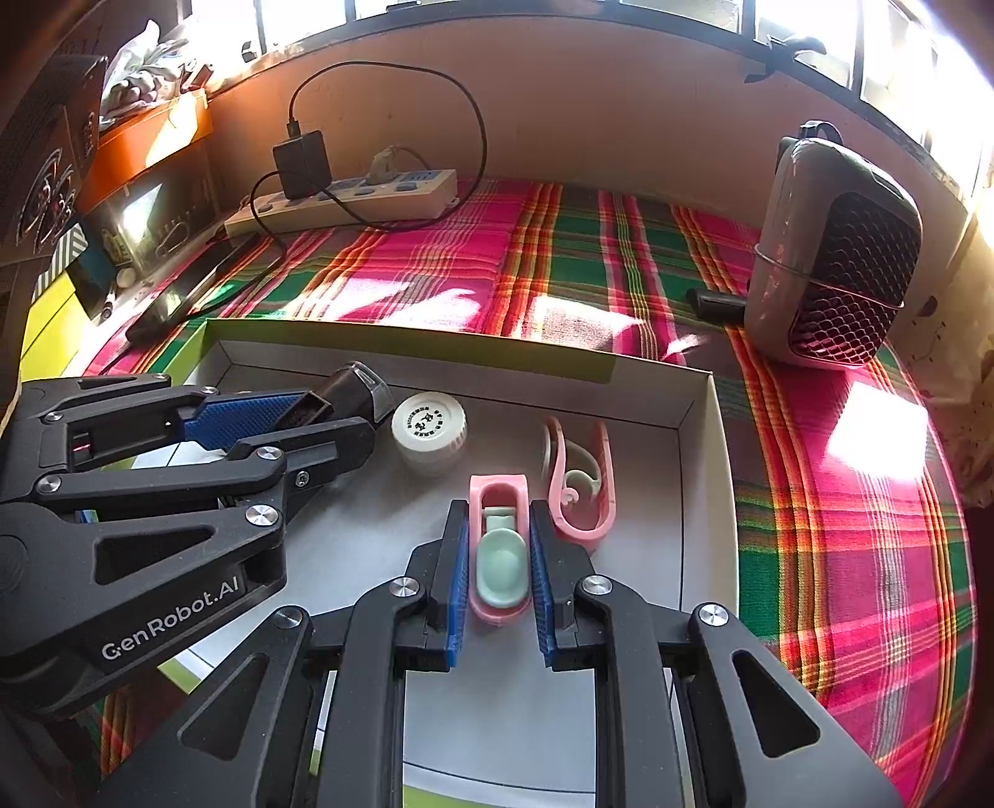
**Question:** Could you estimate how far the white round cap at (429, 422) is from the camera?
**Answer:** The white round cap at (429, 422) sits about 133 millimetres away.

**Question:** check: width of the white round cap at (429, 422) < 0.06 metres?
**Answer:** Yep

